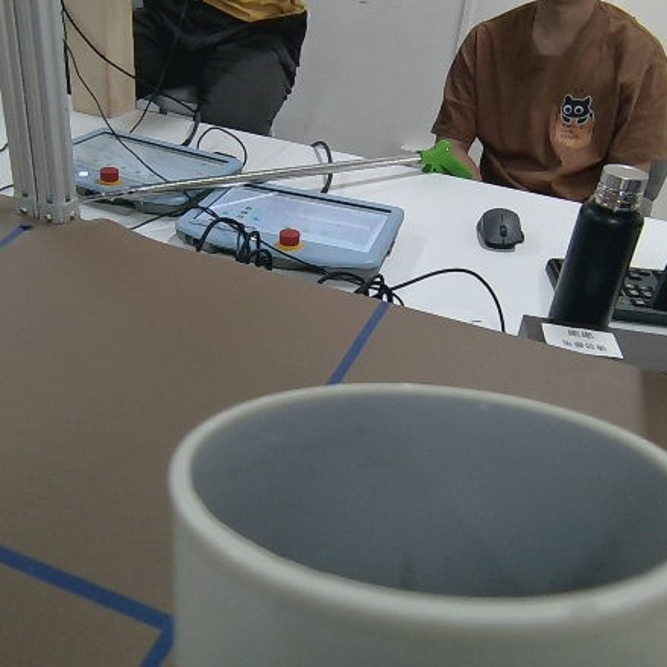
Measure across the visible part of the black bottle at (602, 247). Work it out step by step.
Physical span ≈ 6.7 cm
Opposite edges: (571, 238), (631, 257)
Span in pixels = sqrt((631 - 571)^2 + (257 - 238)^2) = 63 px
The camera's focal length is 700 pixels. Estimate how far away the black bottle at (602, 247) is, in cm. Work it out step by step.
Depth = focal length * physical span / span in pixels = 700 * 6.7 / 63 = 74.4 cm
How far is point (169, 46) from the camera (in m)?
1.700
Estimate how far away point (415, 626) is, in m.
0.083
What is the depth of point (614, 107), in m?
1.492
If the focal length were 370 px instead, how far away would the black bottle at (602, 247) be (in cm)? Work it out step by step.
Depth = focal length * physical span / span in pixels = 370 * 6.7 / 63 = 39.3 cm
